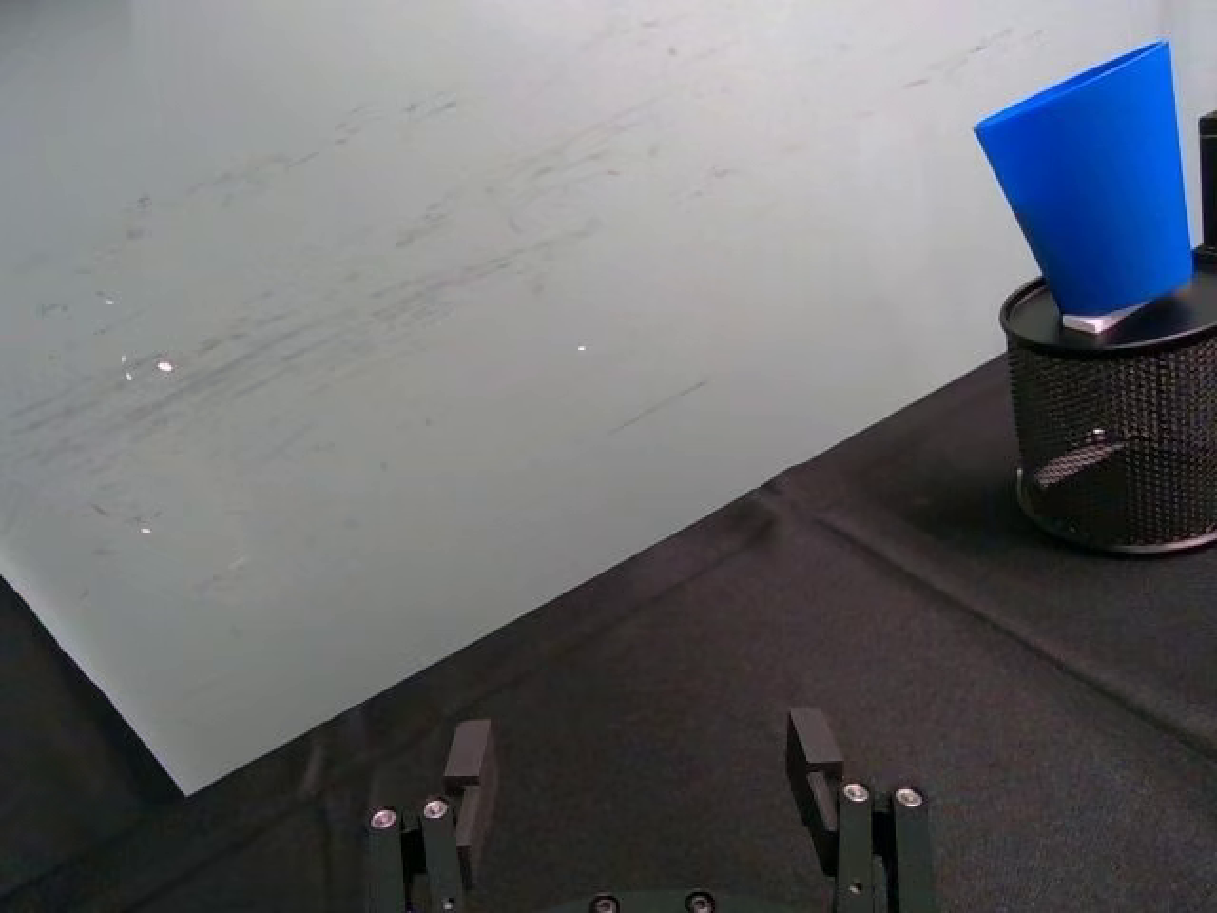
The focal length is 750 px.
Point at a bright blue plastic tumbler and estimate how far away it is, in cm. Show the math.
Position in the image: (1084, 156)
Endpoints: (1068, 81), (1163, 293)
Span in the image = √((1163 − 1068)² + (293 − 81)²) = 232 px
Physical span ≈ 8.4 cm
Depth = focal length × physical span / span in the image = 750 × 8.4 / 232 = 27.2 cm
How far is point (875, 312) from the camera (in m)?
0.803
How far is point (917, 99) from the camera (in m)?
0.749
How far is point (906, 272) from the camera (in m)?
0.801
